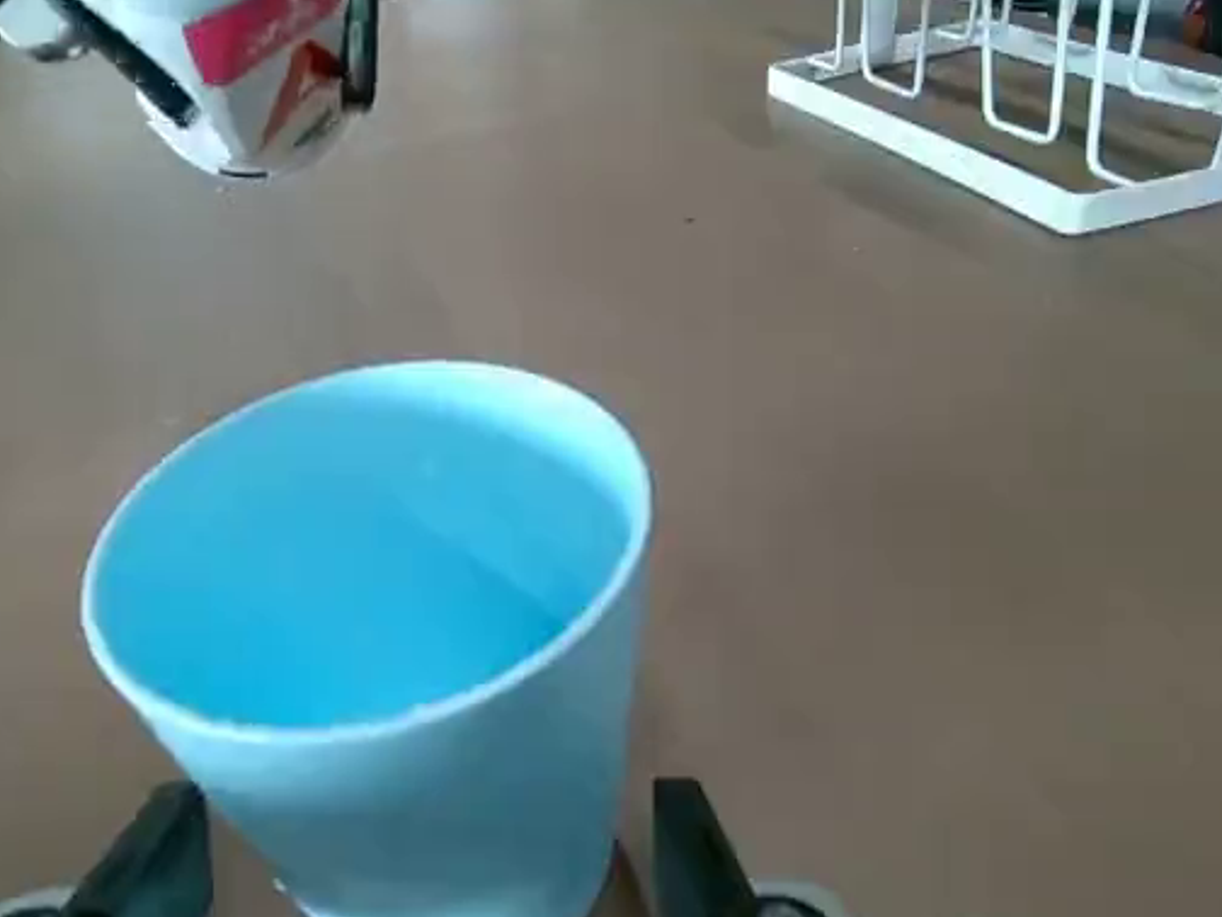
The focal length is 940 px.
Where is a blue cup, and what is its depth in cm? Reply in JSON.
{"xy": [364, 602], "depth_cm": 17.0}
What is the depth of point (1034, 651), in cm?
19.3
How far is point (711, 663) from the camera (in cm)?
20.3
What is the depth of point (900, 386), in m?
0.28
